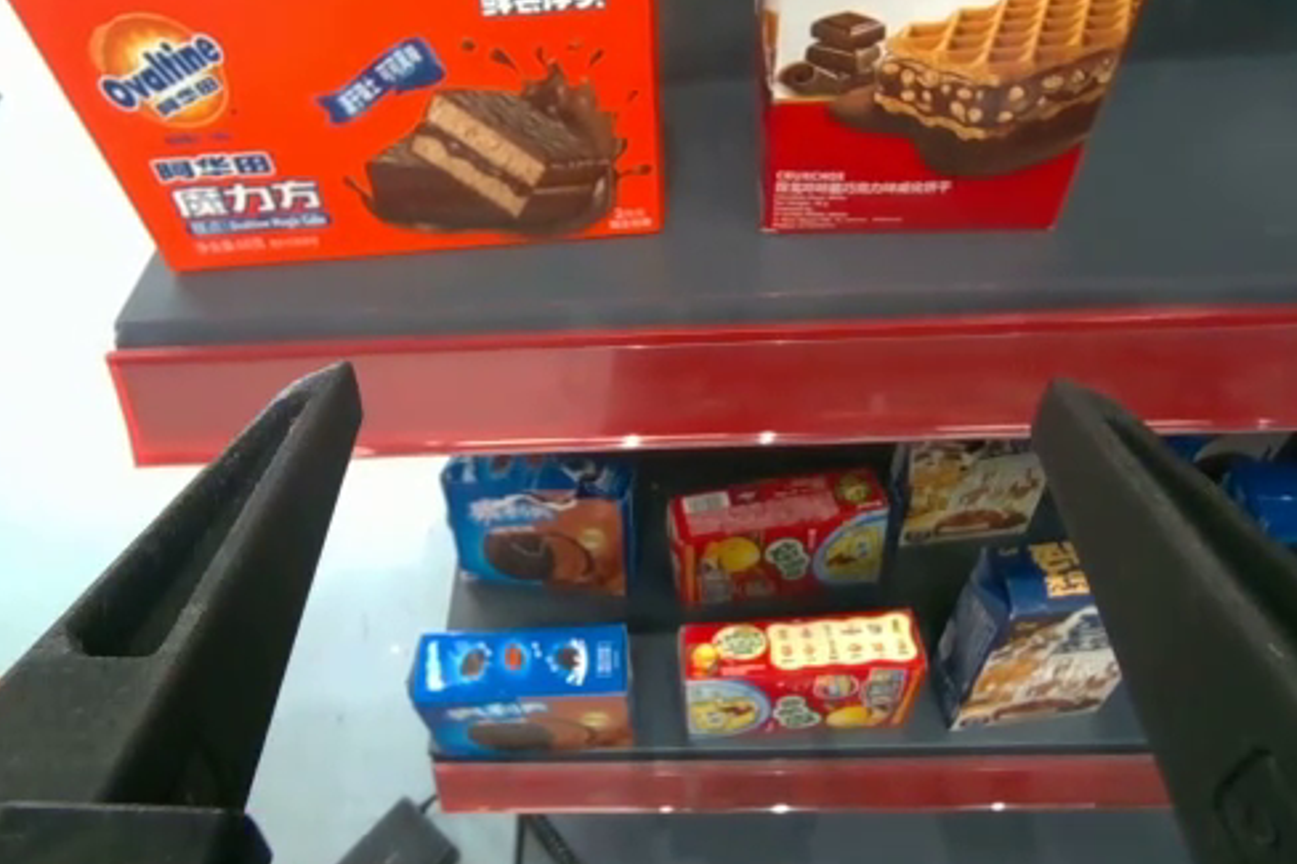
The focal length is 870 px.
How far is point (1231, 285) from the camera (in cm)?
26.2
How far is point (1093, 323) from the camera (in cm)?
26.0
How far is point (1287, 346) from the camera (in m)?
0.262
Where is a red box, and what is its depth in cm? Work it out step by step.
Pixel: (801, 671)
Edge pixels: (686, 682), (925, 666)
Size in the image = √((925 − 686)² + (682 − 666)²) = 240 px
Actual size ≈ 13.9 cm
Distance = focal length × actual size / size in the image = 870 × 13.9 / 240 = 50.4 cm
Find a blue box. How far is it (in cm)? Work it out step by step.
Pixel: (516, 692)
Edge pixels: (410, 697), (628, 686)
Size in the image = √((628 − 410)² + (697 − 686)²) = 218 px
Actual size ≈ 12.8 cm
Distance = focal length × actual size / size in the image = 870 × 12.8 / 218 = 51.1 cm
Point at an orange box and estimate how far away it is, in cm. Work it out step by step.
Pixel: (341, 110)
Edge pixels: (81, 116), (655, 116)
Size in the image = 655 − 81 = 574 px
Actual size ≈ 16.2 cm
Distance = focal length × actual size / size in the image = 870 × 16.2 / 574 = 24.6 cm
